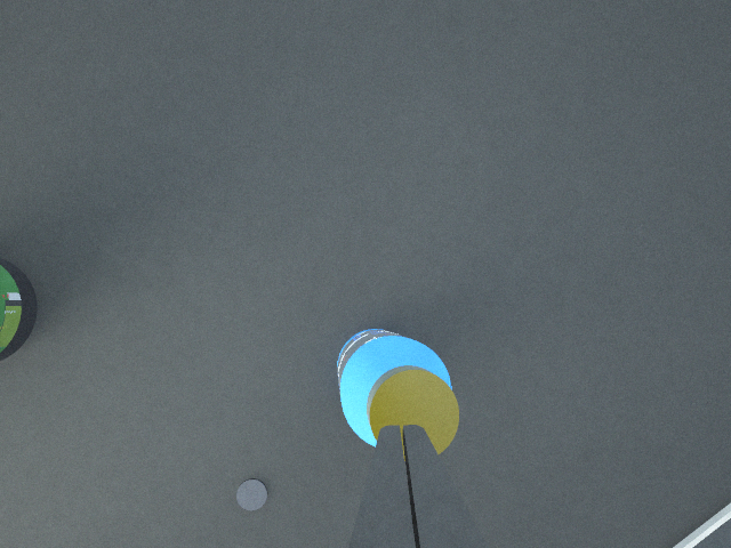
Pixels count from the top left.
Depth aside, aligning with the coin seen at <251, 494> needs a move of 7.2 cm to the left and 16.6 cm down.
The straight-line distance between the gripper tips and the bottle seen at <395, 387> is 4.8 cm.
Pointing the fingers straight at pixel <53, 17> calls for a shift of 19.4 cm to the left and 8.0 cm up.
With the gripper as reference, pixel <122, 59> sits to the left.
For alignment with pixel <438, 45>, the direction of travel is right.
